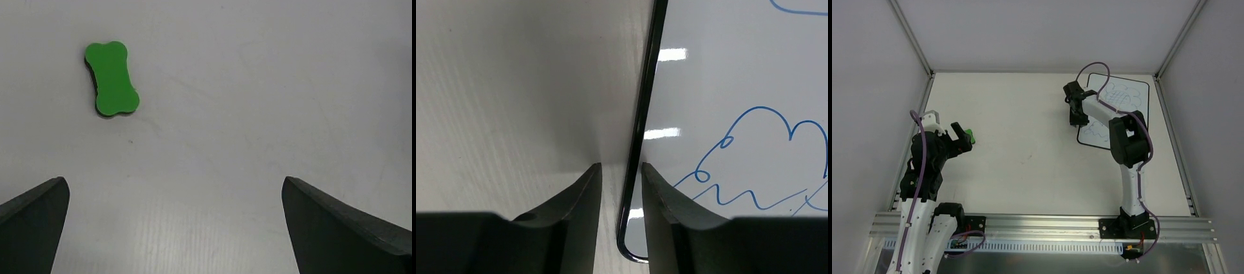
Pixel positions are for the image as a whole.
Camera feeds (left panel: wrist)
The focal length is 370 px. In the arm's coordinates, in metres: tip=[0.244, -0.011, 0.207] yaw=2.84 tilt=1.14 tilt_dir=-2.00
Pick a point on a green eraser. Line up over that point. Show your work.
Green eraser: pixel (111, 80)
Going straight down, the gripper lands at: (119, 211)
Offset right in the image ≈ -0.013 m
Offset up in the image ≈ 0.123 m
Image right, in the arm's axes = (cos(yaw), sin(yaw)) = (cos(2.84), sin(2.84)) = (-0.955, 0.297)
Image up, in the arm's axes = (-sin(yaw), cos(yaw)) = (-0.297, -0.955)
Move = offset right × image right + offset up × image up = -0.013 × (-0.955, 0.297) + 0.123 × (-0.297, -0.955) = (-0.024, -0.121) m
Goal = tip + move = (0.244, -0.011) + (-0.024, -0.121) = (0.220, -0.132) m
Length of the move = √((-0.024)² + (-0.121)²) = 0.123 m
Already lined up (within 0.02 m)? 0.123 ≥ 0.02, so no
